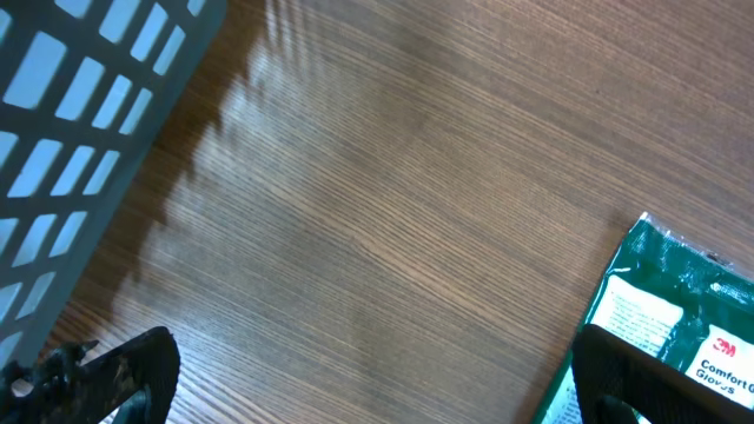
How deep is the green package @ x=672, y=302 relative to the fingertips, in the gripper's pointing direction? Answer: 13.1 cm
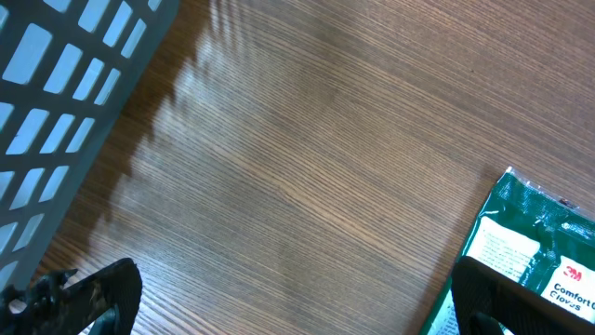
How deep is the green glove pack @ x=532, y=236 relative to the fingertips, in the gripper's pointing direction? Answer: 12.8 cm
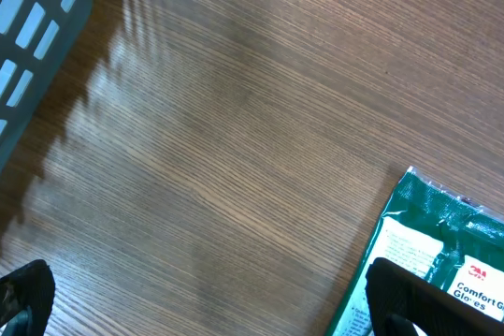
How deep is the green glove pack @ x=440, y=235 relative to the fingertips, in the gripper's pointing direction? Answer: 12.9 cm
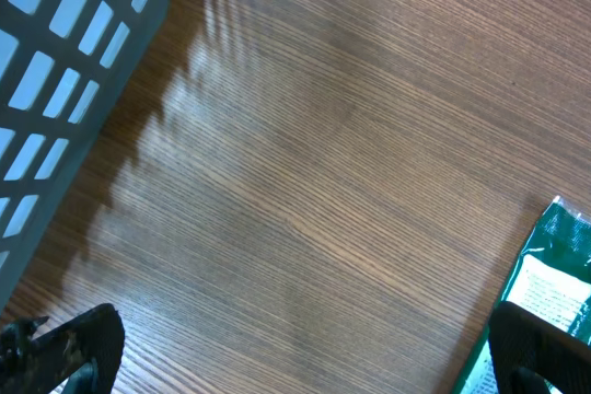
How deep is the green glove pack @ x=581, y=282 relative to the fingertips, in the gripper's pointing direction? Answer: 12.6 cm
